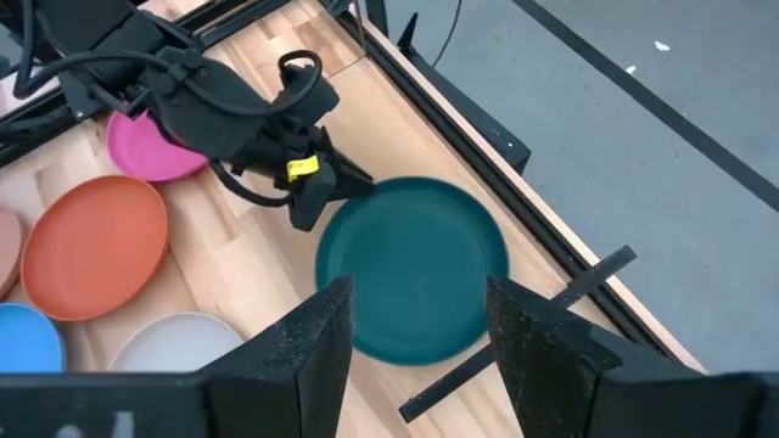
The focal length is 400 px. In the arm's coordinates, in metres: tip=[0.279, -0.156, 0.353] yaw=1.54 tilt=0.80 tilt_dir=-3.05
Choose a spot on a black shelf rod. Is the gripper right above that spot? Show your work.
Black shelf rod: pixel (472, 366)
Spot straight below the gripper: (438, 375)
Gap right in the image ≈ 0.024 m
Gap up in the image ≈ -0.005 m (as if seen from straight overhead; perspective puts the point's pixel above the landing spot)
Image right, in the arm's axes = (cos(yaw), sin(yaw)) = (cos(1.54), sin(1.54)) = (0.031, 1.000)
Image up, in the arm's axes = (-sin(yaw), cos(yaw)) = (-1.000, 0.031)
Move = gap right × image right + gap up × image up = 0.024 × (0.031, 1.000) + (-0.005) × (-1.000, 0.031) = (0.006, 0.024) m
New position = tip + move = (0.279, -0.156) + (0.006, 0.024) = (0.285, -0.132) m
Length of the move = √(0.006² + 0.024²) = 0.025 m
Lined up (within 0.02 m)? 0.025 ≥ 0.02, so no
